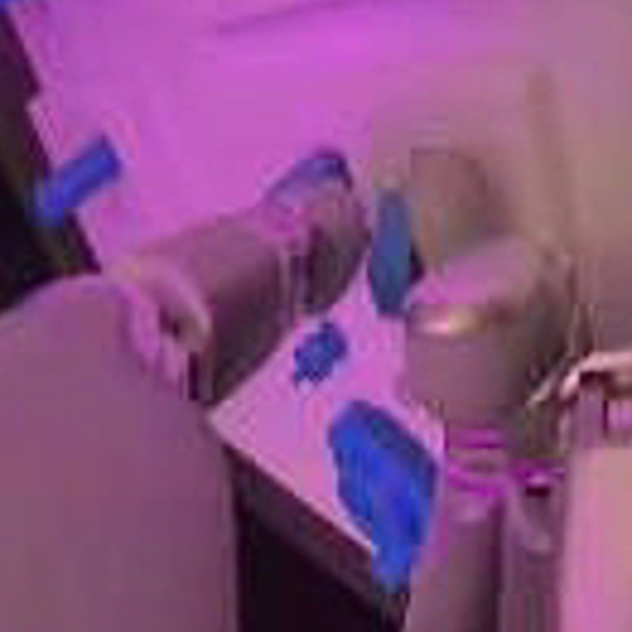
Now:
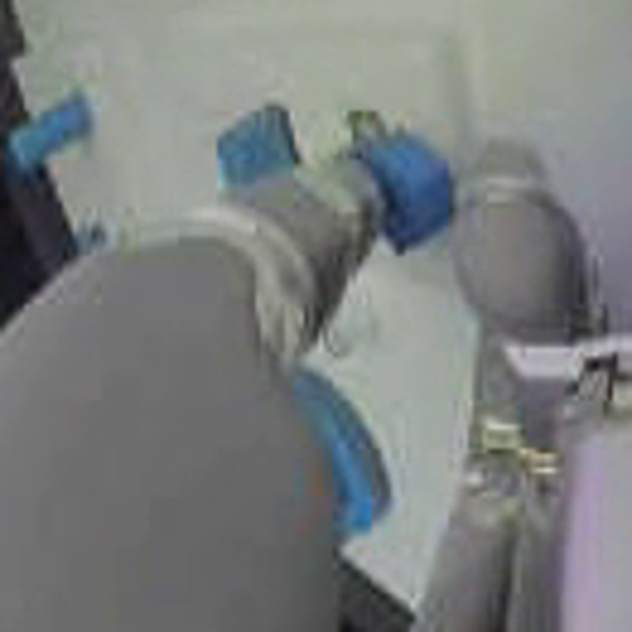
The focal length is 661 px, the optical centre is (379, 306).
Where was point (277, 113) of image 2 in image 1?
[333, 157]
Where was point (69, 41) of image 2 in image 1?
[89, 86]
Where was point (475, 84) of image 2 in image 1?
[568, 116]
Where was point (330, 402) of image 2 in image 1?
[399, 433]
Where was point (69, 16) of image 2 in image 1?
[88, 61]
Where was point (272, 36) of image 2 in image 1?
[324, 71]
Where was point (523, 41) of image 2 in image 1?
[625, 67]
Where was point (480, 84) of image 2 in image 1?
[574, 115]
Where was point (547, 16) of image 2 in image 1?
out of view
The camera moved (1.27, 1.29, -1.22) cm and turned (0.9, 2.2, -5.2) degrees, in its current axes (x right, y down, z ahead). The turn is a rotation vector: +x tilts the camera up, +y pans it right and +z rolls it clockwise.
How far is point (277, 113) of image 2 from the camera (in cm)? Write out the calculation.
Same point in image 1: (333, 157)
Lens distortion: too large to triangulate
Depth by eye ≈ 16.9 cm
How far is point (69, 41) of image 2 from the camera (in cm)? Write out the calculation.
Same point in image 1: (89, 86)
Lens distortion: too large to triangulate
Depth by eye ≈ 27.7 cm
